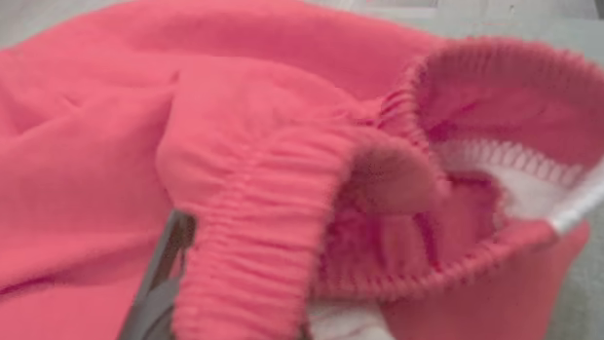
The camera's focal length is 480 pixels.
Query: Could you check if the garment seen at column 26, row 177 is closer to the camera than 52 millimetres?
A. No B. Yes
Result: A.
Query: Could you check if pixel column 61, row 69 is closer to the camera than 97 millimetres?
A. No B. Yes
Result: A.
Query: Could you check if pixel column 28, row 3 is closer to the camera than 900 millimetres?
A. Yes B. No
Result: B.
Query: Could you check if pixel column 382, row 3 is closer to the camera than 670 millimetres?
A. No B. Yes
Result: A.
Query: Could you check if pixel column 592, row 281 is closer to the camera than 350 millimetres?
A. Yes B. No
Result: A.
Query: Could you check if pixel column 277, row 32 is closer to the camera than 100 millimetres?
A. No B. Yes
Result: A.
